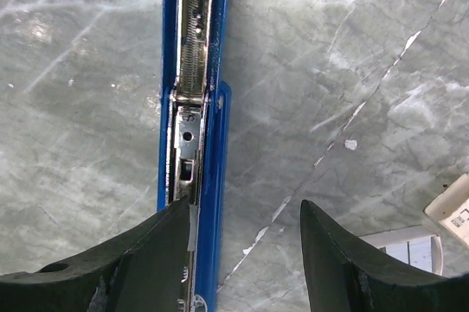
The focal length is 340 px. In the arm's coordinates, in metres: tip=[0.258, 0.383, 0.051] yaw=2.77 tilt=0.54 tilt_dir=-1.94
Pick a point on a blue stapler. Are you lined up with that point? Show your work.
Blue stapler: at (194, 95)
Going straight down, the gripper lands at: (246, 178)
Error right in the image ≈ -0.019 m
Error up in the image ≈ 0.047 m
Image right, in the arm's axes = (cos(yaw), sin(yaw)) = (cos(2.77), sin(2.77)) = (-0.932, 0.363)
Image up, in the arm's axes = (-sin(yaw), cos(yaw)) = (-0.363, -0.932)
Move = error right · image right + error up · image up = -0.019 · (-0.932, 0.363) + 0.047 · (-0.363, -0.932) = (0.001, -0.051) m
New position = tip + move = (0.258, 0.383) + (0.001, -0.051) = (0.259, 0.332) m
Distance to move = √(0.001² + (-0.051)²) = 0.051 m
Lined up (within 0.02 m)? 0.051 ≥ 0.02, so no
